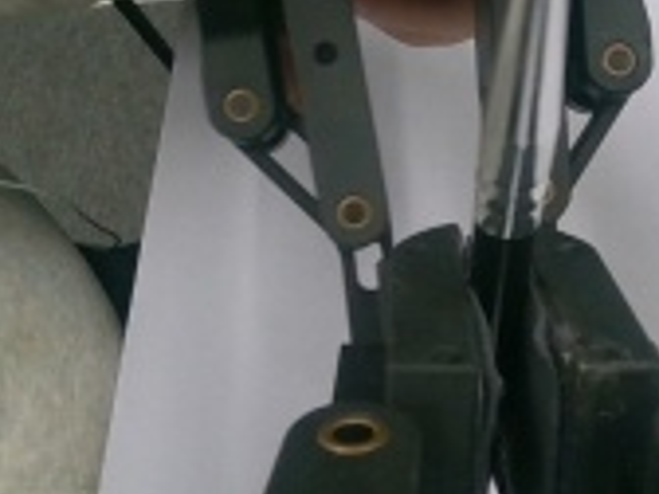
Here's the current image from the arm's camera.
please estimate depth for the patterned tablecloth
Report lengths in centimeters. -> not visible
The point at x=249, y=276: less than 20 cm from camera? Reply YES or NO. -> NO
How far away does the point at x=284, y=390 sit from the point where this was shot? Report lengths in centimeters. -> 23.8 cm
